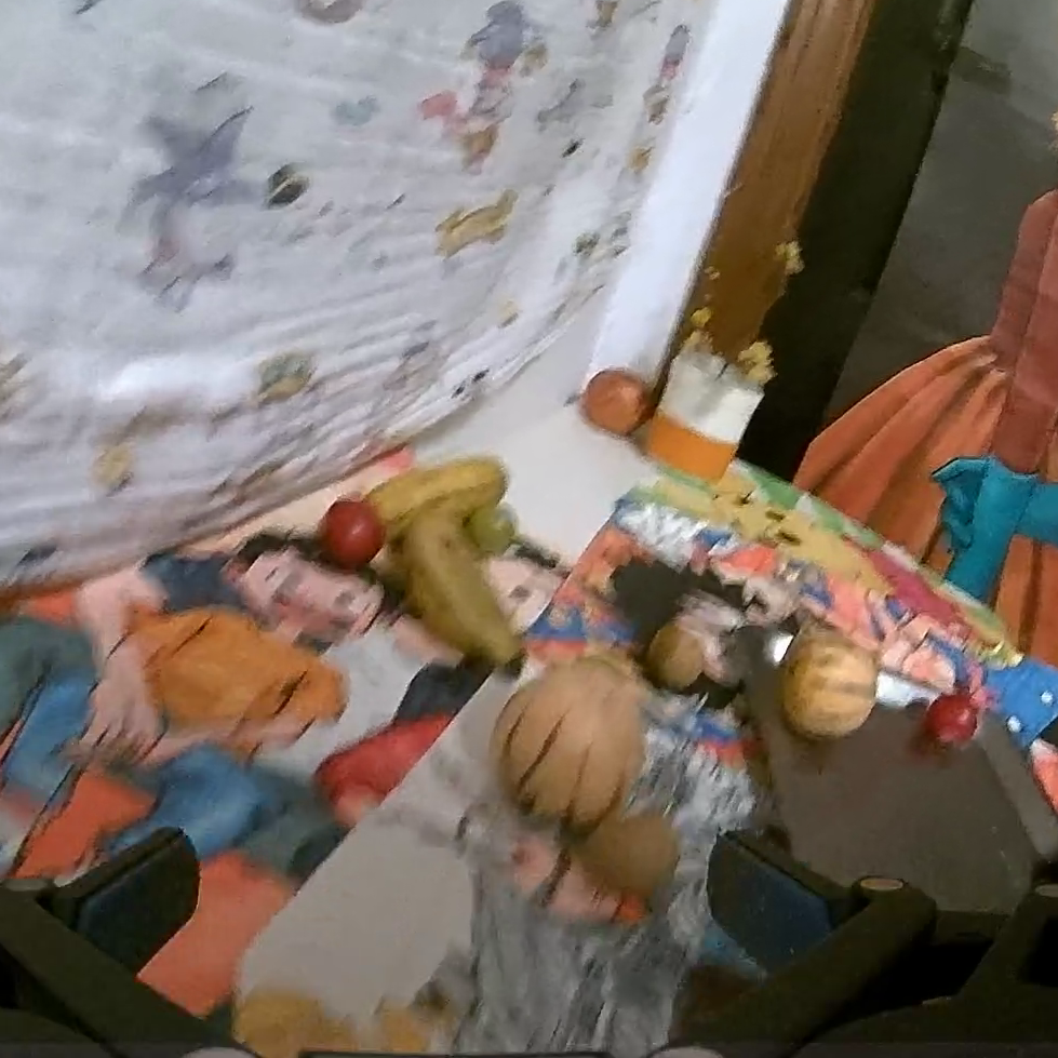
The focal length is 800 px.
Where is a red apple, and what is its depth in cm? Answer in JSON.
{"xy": [352, 531], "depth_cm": 35.6}
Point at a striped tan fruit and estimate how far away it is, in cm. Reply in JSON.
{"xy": [564, 747], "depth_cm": 24.2}
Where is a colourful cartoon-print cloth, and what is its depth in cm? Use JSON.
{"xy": [186, 693], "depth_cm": 25.4}
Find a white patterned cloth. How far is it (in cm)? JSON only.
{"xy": [67, 217], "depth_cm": 17.0}
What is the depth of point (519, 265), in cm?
45.6
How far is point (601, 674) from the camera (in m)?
0.26
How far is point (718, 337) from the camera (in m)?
0.70
